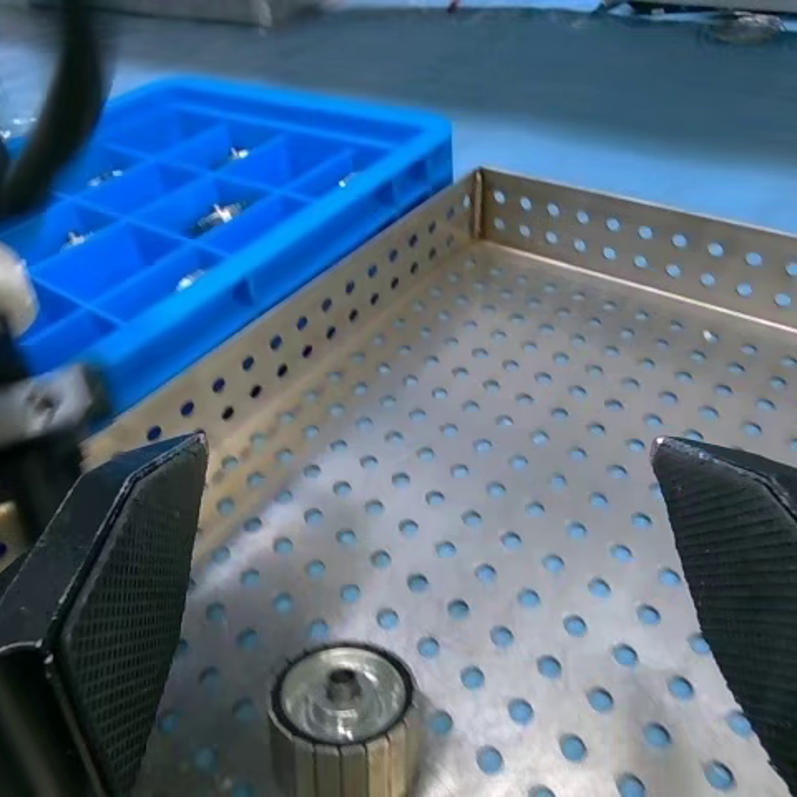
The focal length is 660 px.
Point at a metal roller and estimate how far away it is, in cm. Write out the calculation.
Position in the image: (344, 709)
Edges: (269, 719), (419, 719)
Span in pixels = 419 - 269 = 150 px
True span ≈ 3.4 cm
Depth = focal length * true span / span in pixels = 660 * 3.4 / 150 = 15.0 cm
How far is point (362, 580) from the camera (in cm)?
20.7
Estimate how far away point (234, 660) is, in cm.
19.1
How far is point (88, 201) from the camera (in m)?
0.351
